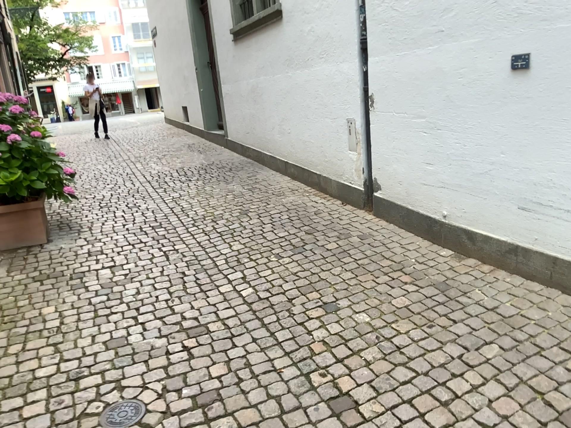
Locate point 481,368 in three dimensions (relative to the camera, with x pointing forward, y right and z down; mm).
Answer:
(2080, 885, 676)

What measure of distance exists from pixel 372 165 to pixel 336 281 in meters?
1.35

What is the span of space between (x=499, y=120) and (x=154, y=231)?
2.98 meters

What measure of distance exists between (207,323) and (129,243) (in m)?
1.66

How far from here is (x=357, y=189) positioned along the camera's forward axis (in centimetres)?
432

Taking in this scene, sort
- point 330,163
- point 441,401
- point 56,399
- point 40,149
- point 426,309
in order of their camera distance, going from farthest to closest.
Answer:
point 330,163 > point 40,149 > point 426,309 > point 56,399 > point 441,401

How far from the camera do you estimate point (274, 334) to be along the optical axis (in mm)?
2547

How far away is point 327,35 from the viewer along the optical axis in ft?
14.1

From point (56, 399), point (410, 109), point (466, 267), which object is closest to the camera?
point (56, 399)

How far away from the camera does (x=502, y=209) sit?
281cm

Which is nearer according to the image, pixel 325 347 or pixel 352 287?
pixel 325 347

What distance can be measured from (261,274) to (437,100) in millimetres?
1655

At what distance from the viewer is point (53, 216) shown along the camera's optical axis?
195 inches

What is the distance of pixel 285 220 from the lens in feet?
13.9

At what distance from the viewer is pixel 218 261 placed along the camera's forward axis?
3578 mm

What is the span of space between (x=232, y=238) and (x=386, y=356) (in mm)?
2029

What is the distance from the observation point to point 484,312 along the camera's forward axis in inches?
97.5

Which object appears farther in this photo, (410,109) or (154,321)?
(410,109)

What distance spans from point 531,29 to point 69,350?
294 cm

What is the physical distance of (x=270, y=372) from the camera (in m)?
2.24

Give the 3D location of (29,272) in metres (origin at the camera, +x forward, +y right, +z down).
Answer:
(3.61, -1.92, 0.44)

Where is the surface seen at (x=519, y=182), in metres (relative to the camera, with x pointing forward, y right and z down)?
(2.65, 1.34, -0.18)
